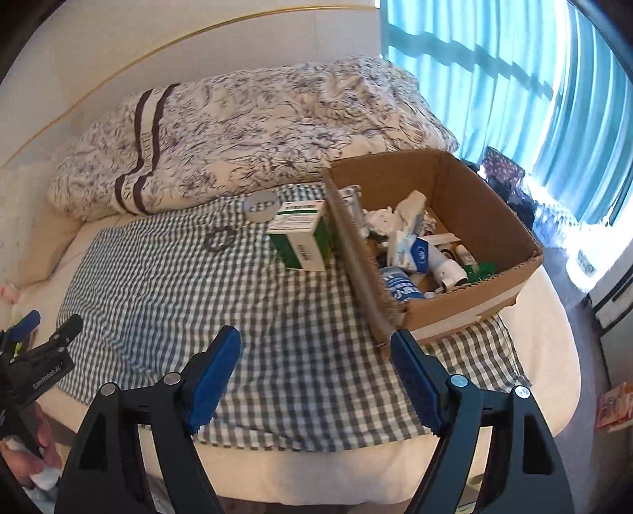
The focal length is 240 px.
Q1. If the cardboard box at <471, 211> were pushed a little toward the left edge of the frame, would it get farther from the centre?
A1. no

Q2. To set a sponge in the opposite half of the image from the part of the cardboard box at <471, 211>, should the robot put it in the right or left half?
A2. left

